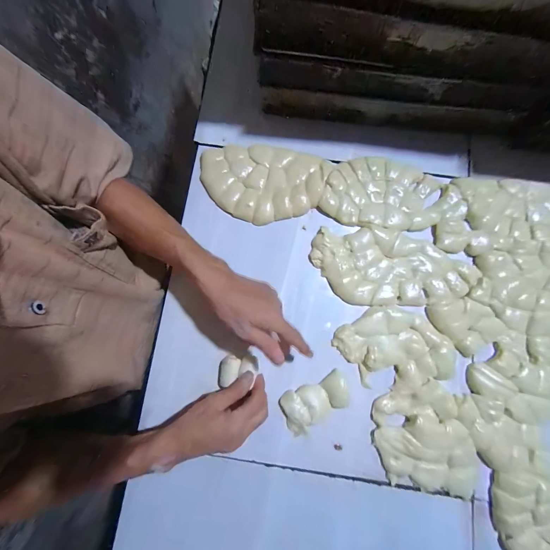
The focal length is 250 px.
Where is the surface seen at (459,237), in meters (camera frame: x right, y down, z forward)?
(0.310, -0.062, 0.422)

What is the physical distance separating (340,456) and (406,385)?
0.469 feet

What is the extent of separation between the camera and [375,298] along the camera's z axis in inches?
15.92

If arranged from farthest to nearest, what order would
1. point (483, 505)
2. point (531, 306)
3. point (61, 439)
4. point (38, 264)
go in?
point (531, 306) > point (483, 505) > point (61, 439) > point (38, 264)

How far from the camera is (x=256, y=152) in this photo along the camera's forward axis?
443 millimetres

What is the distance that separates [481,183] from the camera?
43.8cm

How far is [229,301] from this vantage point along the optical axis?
30.3 centimetres

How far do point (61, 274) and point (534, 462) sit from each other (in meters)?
0.64

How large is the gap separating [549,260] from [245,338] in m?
0.50

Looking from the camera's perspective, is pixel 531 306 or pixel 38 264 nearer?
pixel 38 264

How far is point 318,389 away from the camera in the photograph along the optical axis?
38.1 cm

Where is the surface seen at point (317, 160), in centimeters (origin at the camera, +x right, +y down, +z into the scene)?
(7.4, -20.0, 43.9)

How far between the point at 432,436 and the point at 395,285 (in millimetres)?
224

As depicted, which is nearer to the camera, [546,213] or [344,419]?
[344,419]

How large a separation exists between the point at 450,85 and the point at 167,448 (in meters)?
0.63

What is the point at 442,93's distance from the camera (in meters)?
0.39

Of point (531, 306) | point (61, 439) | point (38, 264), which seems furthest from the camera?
point (531, 306)

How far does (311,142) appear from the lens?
1.487 feet

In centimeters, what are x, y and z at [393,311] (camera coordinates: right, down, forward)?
(18.9, 5.8, 40.1)

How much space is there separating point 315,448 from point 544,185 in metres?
0.59

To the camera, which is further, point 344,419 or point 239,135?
point 239,135

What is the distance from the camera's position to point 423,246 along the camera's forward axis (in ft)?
1.38

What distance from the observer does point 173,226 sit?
12.76 inches
